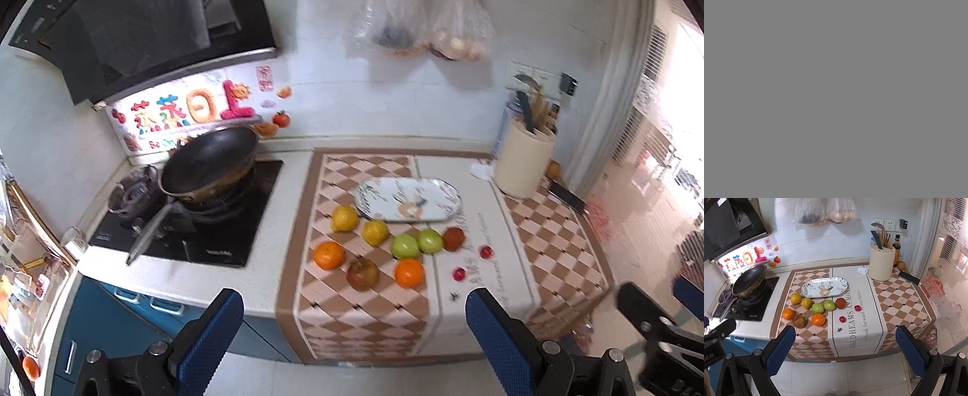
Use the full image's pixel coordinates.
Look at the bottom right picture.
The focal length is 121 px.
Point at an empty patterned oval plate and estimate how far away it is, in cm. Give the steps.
Position in the image: (825, 287)
Opposite edges: (801, 289), (848, 285)
Size in the image = sqrt((848 - 801)^2 + (289 - 285)^2) = 47 px
True size: about 28.6 cm
Depth = focal length * true size / size in the image = 121 * 28.6 / 47 = 73.6 cm
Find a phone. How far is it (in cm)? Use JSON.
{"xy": [908, 277], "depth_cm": 75.3}
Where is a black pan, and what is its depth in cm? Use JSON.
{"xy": [748, 281], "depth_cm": 70.3}
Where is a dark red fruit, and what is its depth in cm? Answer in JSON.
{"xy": [840, 303], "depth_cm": 59.3}
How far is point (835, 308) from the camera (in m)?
0.618
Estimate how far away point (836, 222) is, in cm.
64.0
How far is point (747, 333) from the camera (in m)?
0.497
